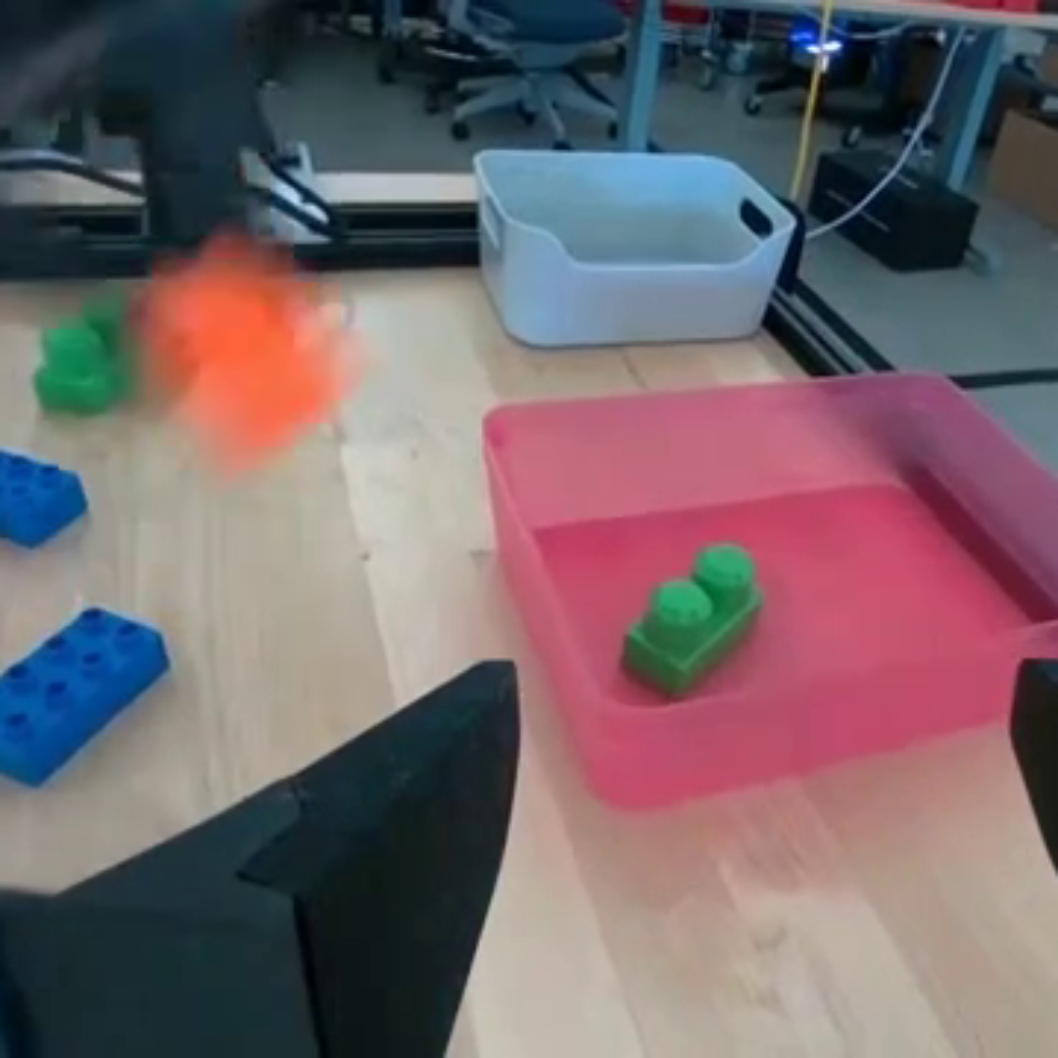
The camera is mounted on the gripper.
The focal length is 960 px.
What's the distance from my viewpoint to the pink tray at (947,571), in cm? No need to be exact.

Approximately 47 centimeters.

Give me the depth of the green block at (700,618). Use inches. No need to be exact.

Maybe 15 inches.

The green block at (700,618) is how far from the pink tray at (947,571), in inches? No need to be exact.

Just about 6 inches.

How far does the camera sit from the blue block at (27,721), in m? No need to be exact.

0.30 meters.

